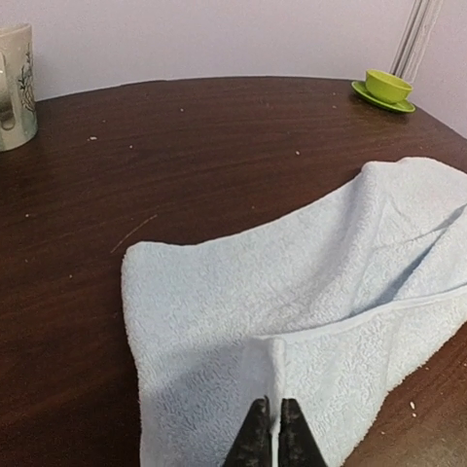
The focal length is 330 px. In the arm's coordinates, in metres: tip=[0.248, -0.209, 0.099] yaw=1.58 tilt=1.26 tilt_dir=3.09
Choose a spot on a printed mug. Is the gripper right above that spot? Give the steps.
Printed mug: pixel (12, 102)
Spot straight below the gripper: (242, 457)
Offset right in the image: about -0.294 m
Offset up in the image: about 0.260 m
Image right, in the arm's axes = (cos(yaw), sin(yaw)) = (cos(1.58), sin(1.58)) = (-0.009, 1.000)
Image up, in the arm's axes = (-sin(yaw), cos(yaw)) = (-1.000, -0.009)
Move = offset right * image right + offset up * image up = -0.294 * (-0.009, 1.000) + 0.260 * (-1.000, -0.009) = (-0.257, -0.296) m
Goal = tip + move = (0.248, -0.209) + (-0.257, -0.296) = (-0.009, -0.505) m
Distance to move = sqrt((-0.257)^2 + (-0.296)^2) = 0.392 m
Lined up (within 0.02 m)? 0.392 >= 0.02, so no
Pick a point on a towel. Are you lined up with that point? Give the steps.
Towel: pixel (314, 306)
Spot straight below the gripper: (242, 457)
Offset right in the image: about 0.039 m
Offset up in the image: about 0.096 m
Image right, in the arm's axes = (cos(yaw), sin(yaw)) = (cos(1.58), sin(1.58)) = (-0.009, 1.000)
Image up, in the arm's axes = (-sin(yaw), cos(yaw)) = (-1.000, -0.009)
Move = offset right * image right + offset up * image up = 0.039 * (-0.009, 1.000) + 0.096 * (-1.000, -0.009) = (-0.096, 0.038) m
Goal = tip + move = (0.248, -0.209) + (-0.096, 0.038) = (0.152, -0.171) m
Distance to move = sqrt((-0.096)^2 + 0.038^2) = 0.103 m
Lined up (within 0.02 m)? 0.103 >= 0.02, so no
